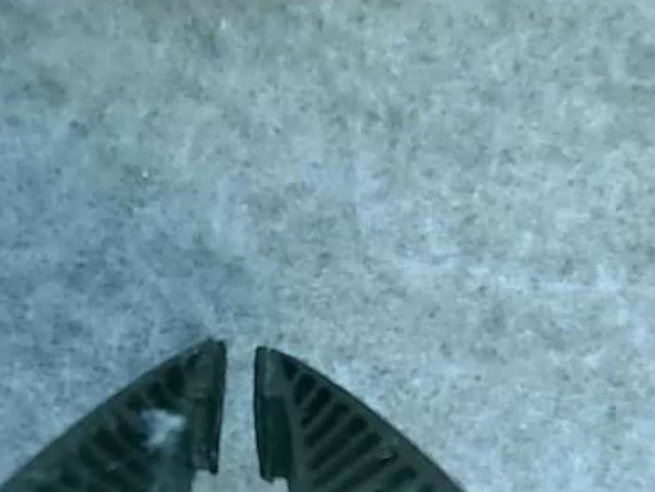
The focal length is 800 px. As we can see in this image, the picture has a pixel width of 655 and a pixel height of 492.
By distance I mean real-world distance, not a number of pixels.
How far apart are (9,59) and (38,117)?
0.011 meters

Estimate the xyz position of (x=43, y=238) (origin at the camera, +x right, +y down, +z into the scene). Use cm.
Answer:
(-4.7, -0.1, 13.0)

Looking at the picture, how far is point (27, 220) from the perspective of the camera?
12.9 centimetres

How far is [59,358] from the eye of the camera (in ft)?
0.422

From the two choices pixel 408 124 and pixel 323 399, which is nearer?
pixel 323 399

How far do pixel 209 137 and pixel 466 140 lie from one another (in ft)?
0.148

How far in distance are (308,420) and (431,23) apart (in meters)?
0.075

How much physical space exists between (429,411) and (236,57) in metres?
0.069

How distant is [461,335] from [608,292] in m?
0.028

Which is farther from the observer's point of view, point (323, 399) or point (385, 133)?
point (385, 133)

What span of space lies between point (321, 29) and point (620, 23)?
0.181 feet

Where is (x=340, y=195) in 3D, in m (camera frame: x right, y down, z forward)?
(0.002, -0.009, 0.137)

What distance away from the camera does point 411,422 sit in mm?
137

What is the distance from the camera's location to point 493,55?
0.469 feet

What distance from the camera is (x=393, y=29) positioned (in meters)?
0.140

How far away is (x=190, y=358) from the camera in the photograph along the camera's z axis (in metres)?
0.116

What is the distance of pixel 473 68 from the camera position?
0.467 feet

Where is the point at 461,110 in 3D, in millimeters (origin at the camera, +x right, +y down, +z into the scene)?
(24, -24, 141)

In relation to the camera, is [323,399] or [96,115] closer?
[323,399]

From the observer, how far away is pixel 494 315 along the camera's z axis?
5.53 inches

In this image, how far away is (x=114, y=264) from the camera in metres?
0.131
